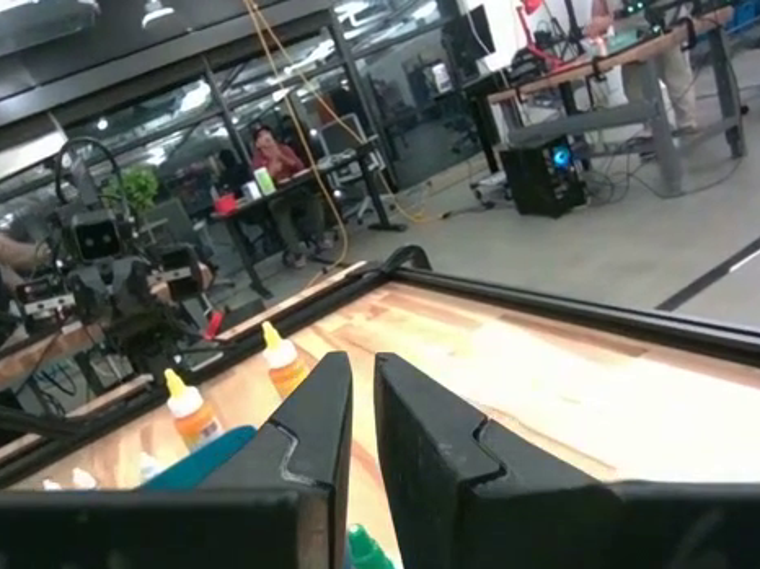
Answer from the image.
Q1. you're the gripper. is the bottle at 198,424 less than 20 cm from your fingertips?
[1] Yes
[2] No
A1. [2] No

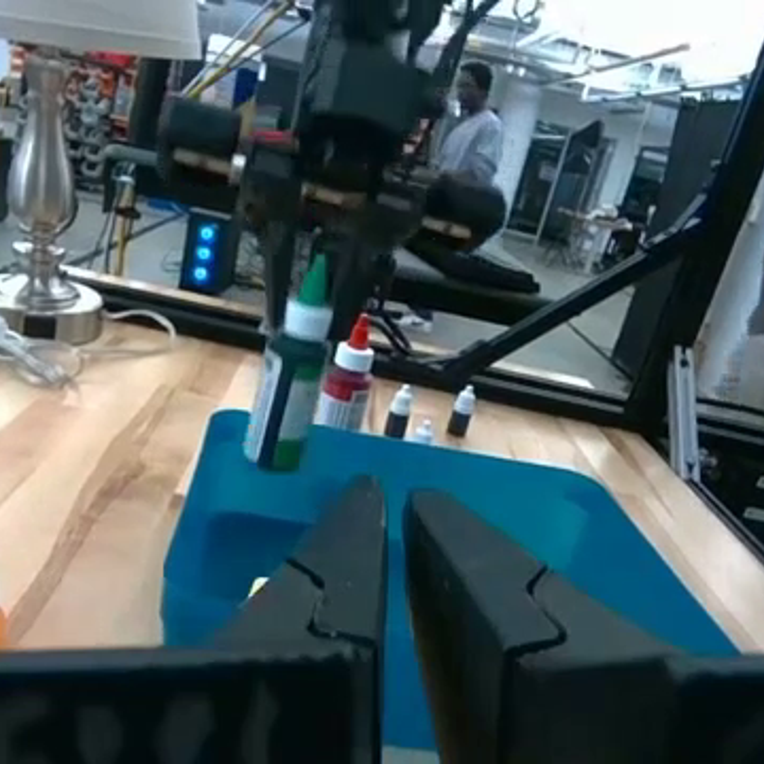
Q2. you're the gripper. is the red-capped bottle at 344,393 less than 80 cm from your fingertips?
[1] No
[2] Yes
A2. [2] Yes

